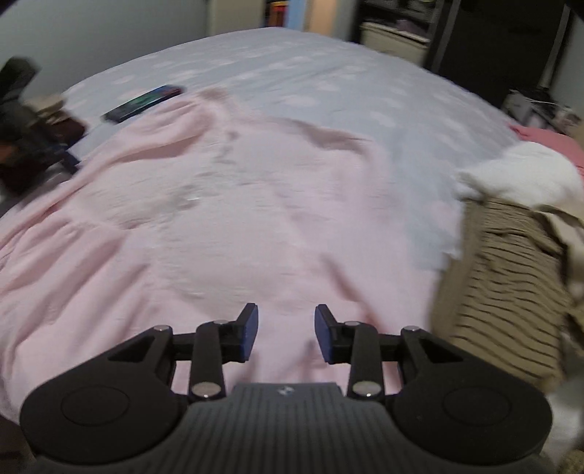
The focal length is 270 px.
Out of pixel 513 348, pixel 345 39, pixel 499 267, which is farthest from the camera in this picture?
pixel 345 39

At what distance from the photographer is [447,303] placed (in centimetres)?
22.4

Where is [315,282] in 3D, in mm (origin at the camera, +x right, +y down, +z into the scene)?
(24, 31, 235)

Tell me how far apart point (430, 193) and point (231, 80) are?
48.7 centimetres

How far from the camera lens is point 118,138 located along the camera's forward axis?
324mm

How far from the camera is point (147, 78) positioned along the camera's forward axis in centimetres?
54.7

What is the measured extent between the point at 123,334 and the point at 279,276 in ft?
0.467

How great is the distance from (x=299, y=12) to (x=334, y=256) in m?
3.719

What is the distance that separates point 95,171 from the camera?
0.920 feet

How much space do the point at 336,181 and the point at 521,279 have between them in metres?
0.245

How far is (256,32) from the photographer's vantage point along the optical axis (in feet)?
3.445

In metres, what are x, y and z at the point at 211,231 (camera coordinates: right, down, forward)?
(-0.071, -0.013, 0.250)

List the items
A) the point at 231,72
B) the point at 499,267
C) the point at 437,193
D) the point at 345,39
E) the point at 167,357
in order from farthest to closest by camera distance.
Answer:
the point at 345,39 > the point at 231,72 > the point at 437,193 > the point at 499,267 > the point at 167,357

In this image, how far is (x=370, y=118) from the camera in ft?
1.610

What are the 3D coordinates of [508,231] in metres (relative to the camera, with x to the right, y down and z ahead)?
(0.276, -0.018, 0.262)

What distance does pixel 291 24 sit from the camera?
2.714 meters

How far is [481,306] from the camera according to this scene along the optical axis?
0.645ft

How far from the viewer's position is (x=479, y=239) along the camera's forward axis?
0.902 feet

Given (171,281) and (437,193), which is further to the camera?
(437,193)

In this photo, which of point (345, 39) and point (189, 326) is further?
point (345, 39)

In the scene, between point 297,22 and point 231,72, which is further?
point 297,22

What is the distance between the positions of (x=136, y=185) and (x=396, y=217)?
11.84 inches

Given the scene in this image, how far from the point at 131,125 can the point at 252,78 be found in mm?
339
